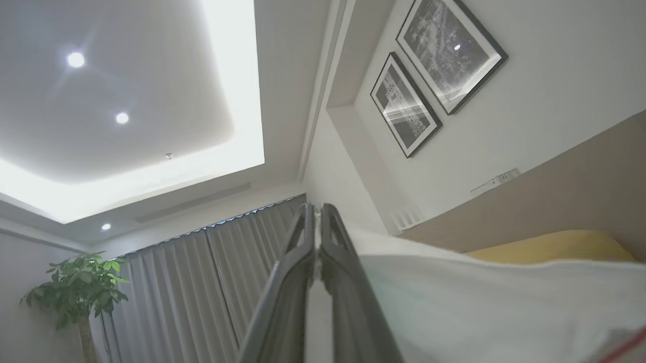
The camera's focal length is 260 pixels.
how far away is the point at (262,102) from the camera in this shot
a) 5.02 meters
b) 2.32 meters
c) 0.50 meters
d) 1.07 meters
b)
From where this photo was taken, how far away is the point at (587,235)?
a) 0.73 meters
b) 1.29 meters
a)
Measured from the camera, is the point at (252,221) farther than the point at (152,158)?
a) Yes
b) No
a)
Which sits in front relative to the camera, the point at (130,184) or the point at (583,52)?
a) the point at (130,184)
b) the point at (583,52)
b)
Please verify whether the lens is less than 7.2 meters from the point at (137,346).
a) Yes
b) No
a)
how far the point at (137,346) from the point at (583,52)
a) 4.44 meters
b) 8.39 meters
a)
